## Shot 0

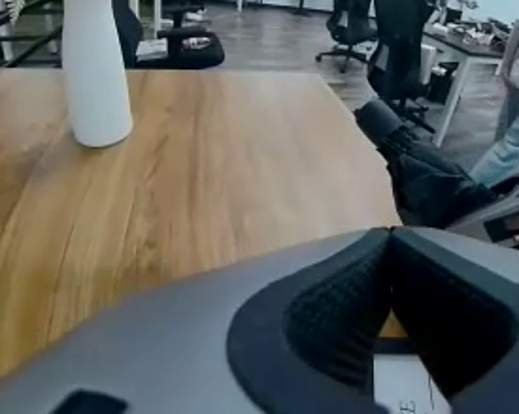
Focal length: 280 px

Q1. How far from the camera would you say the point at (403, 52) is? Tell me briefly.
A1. Around 52.1in.

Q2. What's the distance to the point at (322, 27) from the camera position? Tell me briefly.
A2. About 161.0in from the camera.

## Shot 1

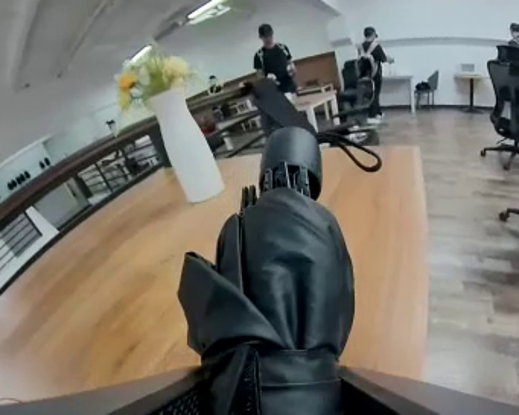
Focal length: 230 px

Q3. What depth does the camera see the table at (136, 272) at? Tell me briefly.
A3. 13.8in.

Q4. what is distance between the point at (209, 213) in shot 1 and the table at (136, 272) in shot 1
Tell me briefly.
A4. Estimated: 7.0in.

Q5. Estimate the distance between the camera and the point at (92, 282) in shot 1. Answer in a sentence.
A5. Its depth is about 14.6in.

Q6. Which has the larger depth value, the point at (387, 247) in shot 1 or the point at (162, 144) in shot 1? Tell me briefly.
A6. Probably the point at (162, 144) in shot 1.

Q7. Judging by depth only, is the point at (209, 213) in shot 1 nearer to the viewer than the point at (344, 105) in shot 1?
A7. Yep.

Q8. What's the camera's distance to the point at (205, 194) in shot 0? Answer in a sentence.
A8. It's 15.4in away.

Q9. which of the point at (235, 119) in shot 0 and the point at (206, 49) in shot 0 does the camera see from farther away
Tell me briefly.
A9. The point at (206, 49) in shot 0, I'd say.

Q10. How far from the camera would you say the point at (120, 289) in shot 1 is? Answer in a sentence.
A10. It's 12.6in away.

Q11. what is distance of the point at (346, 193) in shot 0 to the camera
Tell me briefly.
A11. Maybe 15.5in.

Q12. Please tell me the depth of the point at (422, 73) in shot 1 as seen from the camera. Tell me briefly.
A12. 157.8in, roughly.

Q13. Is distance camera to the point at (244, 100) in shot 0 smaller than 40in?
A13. Yep.

